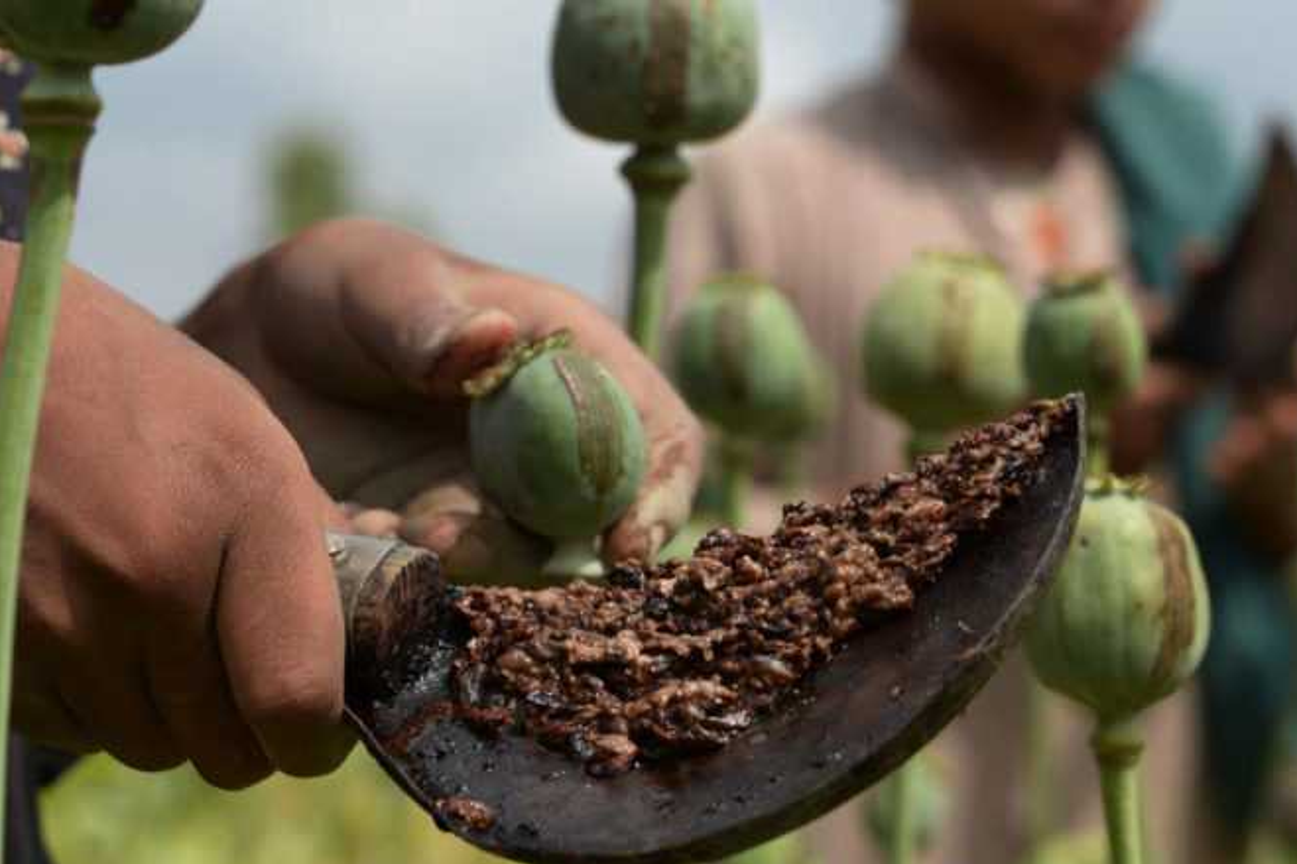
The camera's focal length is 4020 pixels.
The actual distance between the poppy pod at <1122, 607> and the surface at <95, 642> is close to 240 millimetres.
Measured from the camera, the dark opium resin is 867 millimetres away.
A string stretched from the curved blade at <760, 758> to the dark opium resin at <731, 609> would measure 62 millimetres.
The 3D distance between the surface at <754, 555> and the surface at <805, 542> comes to 13 millimetres.
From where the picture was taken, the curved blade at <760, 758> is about 813 millimetres away.
